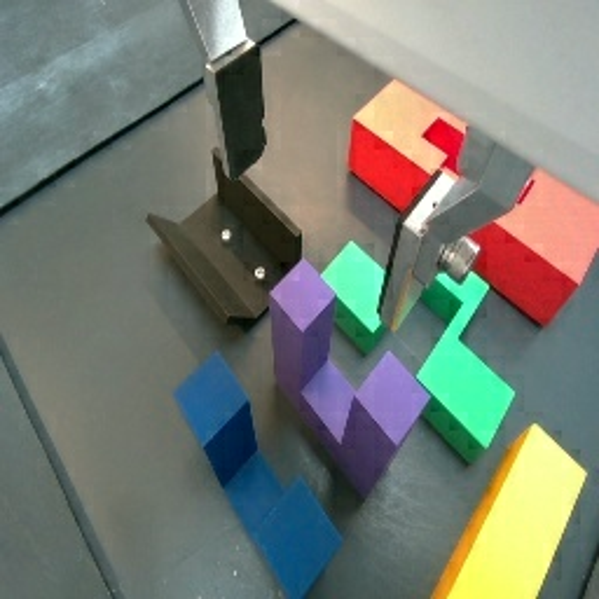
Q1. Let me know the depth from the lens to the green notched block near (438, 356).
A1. Roughly 29 cm.

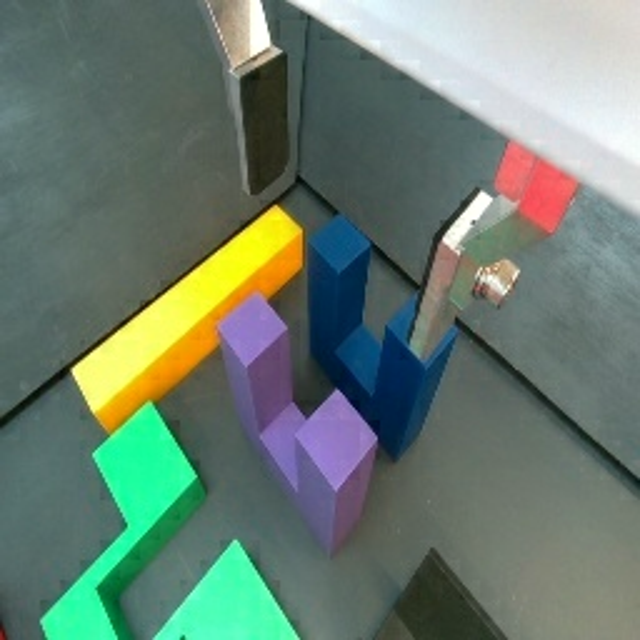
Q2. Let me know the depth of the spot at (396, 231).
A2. Roughly 38 cm.

